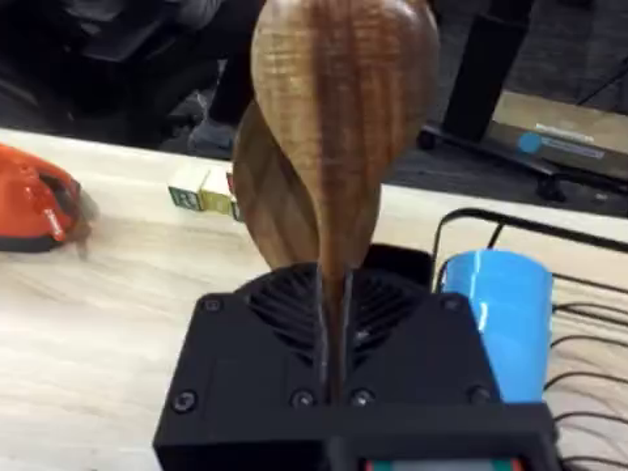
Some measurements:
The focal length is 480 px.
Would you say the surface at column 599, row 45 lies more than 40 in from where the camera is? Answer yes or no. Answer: Yes.
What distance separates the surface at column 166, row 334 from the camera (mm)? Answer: I'd estimate 379 mm.
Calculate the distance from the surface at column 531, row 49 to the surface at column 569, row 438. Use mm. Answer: I get 2192 mm.
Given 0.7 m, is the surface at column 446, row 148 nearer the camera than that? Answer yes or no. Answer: No.
